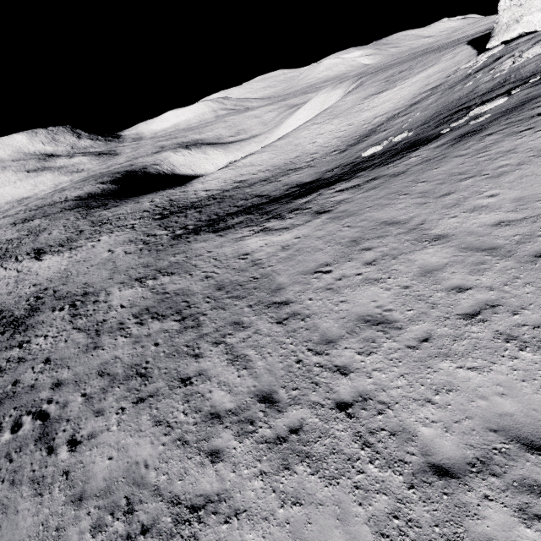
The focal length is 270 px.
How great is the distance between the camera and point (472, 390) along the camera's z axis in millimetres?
5863

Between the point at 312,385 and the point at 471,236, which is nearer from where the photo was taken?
the point at 312,385

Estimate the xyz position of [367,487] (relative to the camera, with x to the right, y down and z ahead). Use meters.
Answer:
(1.92, 4.30, 5.37)

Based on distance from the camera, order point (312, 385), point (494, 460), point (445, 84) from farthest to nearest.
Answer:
point (445, 84) > point (312, 385) > point (494, 460)

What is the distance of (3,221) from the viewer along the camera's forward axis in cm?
7269

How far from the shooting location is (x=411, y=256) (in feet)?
32.6

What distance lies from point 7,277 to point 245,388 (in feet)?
137

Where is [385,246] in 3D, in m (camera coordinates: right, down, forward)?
(4.71, -0.99, 11.12)

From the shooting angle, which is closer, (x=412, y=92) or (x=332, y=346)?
(x=332, y=346)

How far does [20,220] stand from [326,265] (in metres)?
82.8

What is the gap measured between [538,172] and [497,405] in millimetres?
9589

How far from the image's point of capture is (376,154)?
24.2m

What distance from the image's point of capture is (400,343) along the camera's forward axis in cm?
748

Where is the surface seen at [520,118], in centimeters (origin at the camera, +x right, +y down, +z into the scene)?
(1293, -785, 1400)

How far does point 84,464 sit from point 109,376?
3818 millimetres

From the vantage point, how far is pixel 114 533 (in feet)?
21.5

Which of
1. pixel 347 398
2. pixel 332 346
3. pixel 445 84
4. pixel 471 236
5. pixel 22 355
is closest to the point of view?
pixel 347 398

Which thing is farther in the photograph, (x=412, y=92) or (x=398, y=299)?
(x=412, y=92)

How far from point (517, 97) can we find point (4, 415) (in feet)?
109

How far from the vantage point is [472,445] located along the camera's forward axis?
17.0ft

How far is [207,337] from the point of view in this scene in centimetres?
1151

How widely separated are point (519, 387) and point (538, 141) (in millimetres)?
11748

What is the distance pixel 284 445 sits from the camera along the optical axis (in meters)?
6.66
